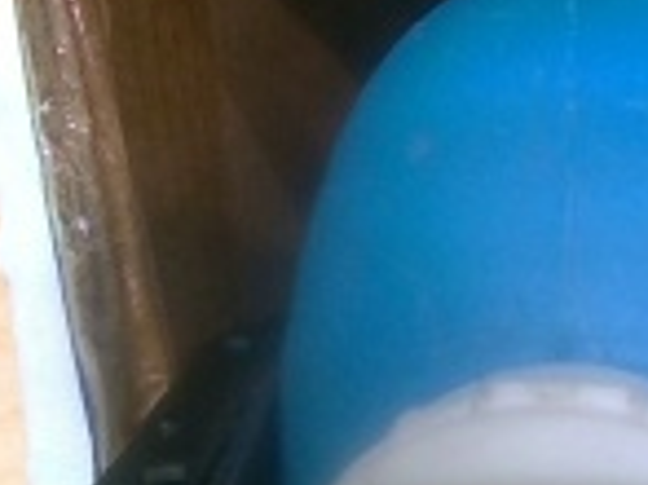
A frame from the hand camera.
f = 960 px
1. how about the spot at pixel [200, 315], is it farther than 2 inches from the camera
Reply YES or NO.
YES.
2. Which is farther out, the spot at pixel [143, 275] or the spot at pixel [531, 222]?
The spot at pixel [143, 275].
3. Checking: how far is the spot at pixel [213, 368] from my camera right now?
3.4 inches.
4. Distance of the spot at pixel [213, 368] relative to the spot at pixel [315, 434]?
0.5 inches.
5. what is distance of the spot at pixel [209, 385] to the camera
3.2 inches.
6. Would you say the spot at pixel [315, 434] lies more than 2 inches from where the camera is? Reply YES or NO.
YES.
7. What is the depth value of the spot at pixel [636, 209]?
2.7 inches.
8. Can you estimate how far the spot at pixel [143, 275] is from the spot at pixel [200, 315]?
0.4 inches.
